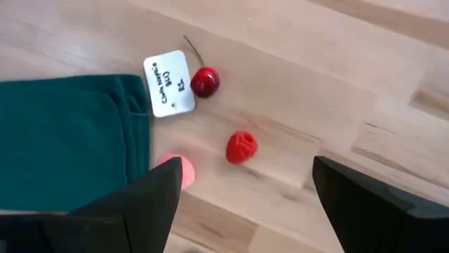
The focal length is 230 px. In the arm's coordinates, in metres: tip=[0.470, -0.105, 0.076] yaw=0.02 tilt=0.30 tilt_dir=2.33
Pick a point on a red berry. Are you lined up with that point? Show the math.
Red berry: at (241, 147)
Spot straight below the gripper: (261, 136)
Gap right in the picture: about -0.014 m
Gap up in the picture: about -0.005 m
Picture right, in the arm's axes = (cos(yaw), sin(yaw)) = (cos(0.02), sin(0.02)) = (1.000, 0.020)
Picture up, in the arm's axes = (-sin(yaw), cos(yaw)) = (-0.020, 1.000)
Move = gap right * picture right + gap up * picture up = -0.014 * (1.000, 0.020) + (-0.005) * (-0.020, 1.000) = (-0.014, -0.005) m
Goal = tip + move = (0.470, -0.105) + (-0.014, -0.005) = (0.456, -0.110) m
Length of the move = sqrt((-0.014)^2 + (-0.005)^2) = 0.015 m
Lined up (within 0.02 m)? 0.015 < 0.02, so yes
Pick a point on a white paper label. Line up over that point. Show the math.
White paper label: at (168, 91)
Spot straight below the gripper: (261, 136)
Gap right in the picture: about -0.076 m
Gap up in the picture: about 0.036 m
Picture right, in the arm's axes = (cos(yaw), sin(yaw)) = (cos(0.02), sin(0.02)) = (1.000, 0.020)
Picture up, in the arm's axes = (-sin(yaw), cos(yaw)) = (-0.020, 1.000)
Move = gap right * picture right + gap up * picture up = -0.076 * (1.000, 0.020) + 0.036 * (-0.020, 1.000) = (-0.077, 0.034) m
Goal = tip + move = (0.470, -0.105) + (-0.077, 0.034) = (0.393, -0.071) m
Length of the move = sqrt((-0.077)^2 + 0.034^2) = 0.084 m
Lined up before moving (within 0.02 m)? 0.084 >= 0.02, so no
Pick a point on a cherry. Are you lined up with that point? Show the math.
Cherry: at (205, 81)
Spot straight below the gripper: (261, 136)
Gap right in the picture: about -0.041 m
Gap up in the picture: about 0.043 m
Picture right, in the arm's axes = (cos(yaw), sin(yaw)) = (cos(0.02), sin(0.02)) = (1.000, 0.020)
Picture up, in the arm's axes = (-sin(yaw), cos(yaw)) = (-0.020, 1.000)
Move = gap right * picture right + gap up * picture up = -0.041 * (1.000, 0.020) + 0.043 * (-0.020, 1.000) = (-0.042, 0.042) m
Goal = tip + move = (0.470, -0.105) + (-0.042, 0.042) = (0.428, -0.063) m
Length of the move = sqrt((-0.042)^2 + 0.042^2) = 0.059 m
Lined up (within 0.02 m)? 0.059 >= 0.02, so no
